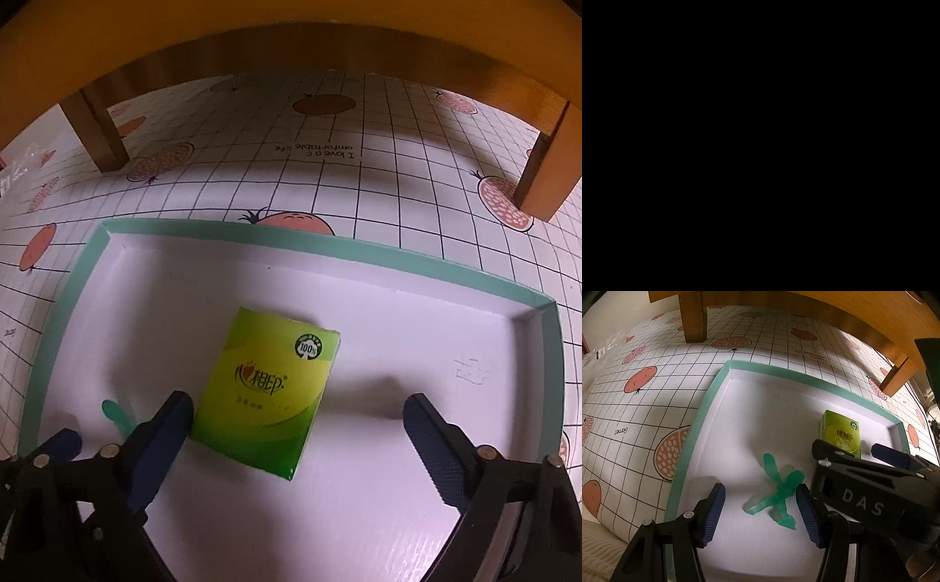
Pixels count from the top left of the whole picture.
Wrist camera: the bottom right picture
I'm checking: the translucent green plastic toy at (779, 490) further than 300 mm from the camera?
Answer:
No
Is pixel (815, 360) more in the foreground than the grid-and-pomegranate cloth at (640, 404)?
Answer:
No
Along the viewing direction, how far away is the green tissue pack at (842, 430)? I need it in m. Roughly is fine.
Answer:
The green tissue pack at (842, 430) sits about 0.14 m away.
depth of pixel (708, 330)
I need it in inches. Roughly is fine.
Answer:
Close to 10 in.
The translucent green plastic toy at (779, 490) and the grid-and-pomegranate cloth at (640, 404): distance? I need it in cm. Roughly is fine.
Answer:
About 22 cm.
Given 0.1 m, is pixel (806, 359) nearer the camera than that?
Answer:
No
